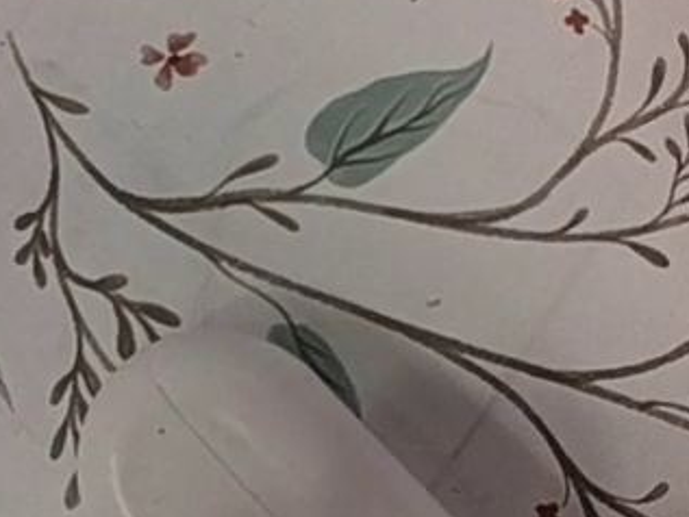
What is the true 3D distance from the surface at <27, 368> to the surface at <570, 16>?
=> 0.108 m
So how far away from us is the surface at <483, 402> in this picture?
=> 0.108 m
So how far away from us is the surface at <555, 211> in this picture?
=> 0.110 m
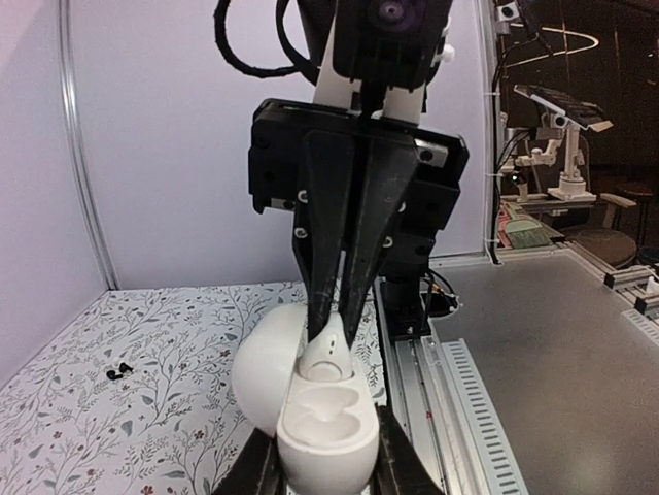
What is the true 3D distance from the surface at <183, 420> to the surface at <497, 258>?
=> 0.734 m
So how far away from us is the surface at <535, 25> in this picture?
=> 0.552 m
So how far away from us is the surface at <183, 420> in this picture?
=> 0.409 m
